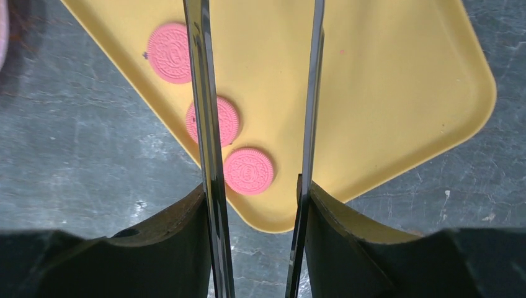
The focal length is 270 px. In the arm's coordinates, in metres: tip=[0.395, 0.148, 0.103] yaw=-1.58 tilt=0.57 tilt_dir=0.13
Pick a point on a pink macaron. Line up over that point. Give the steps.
Pink macaron: at (247, 166)
Where the gripper would land: (267, 139)
Gap right in the image ≈ -0.018 m
Gap up in the image ≈ -0.023 m
Image right, in the arm's axes = (cos(yaw), sin(yaw)) = (cos(-1.58), sin(-1.58)) = (-0.009, -1.000)
Image up, in the arm's axes = (-sin(yaw), cos(yaw)) = (1.000, -0.009)
Move = gap right × image right + gap up × image up = -0.018 × (-0.009, -1.000) + (-0.023) × (1.000, -0.009) = (-0.023, 0.018) m
Goal = tip + move = (0.395, 0.148) + (-0.023, 0.018) = (0.372, 0.166) m
Length of the move = √((-0.023)² + 0.018²) = 0.029 m
Lined up to begin with (within 0.02 m)? 0.029 ≥ 0.02, so no
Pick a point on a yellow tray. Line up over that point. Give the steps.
Yellow tray: at (408, 95)
Where the gripper would land: (267, 139)
Gap right in the image ≈ 0.109 m
Gap up in the image ≈ 0.037 m
Image right, in the arm's axes = (cos(yaw), sin(yaw)) = (cos(-1.58), sin(-1.58)) = (-0.009, -1.000)
Image up, in the arm's axes = (-sin(yaw), cos(yaw)) = (1.000, -0.009)
Move = gap right × image right + gap up × image up = 0.109 × (-0.009, -1.000) + 0.037 × (1.000, -0.009) = (0.036, -0.109) m
Goal = tip + move = (0.395, 0.148) + (0.036, -0.109) = (0.431, 0.039) m
Length of the move = √(0.036² + (-0.109)²) = 0.115 m
Lined up to begin with (within 0.02 m)? 0.115 ≥ 0.02, so no
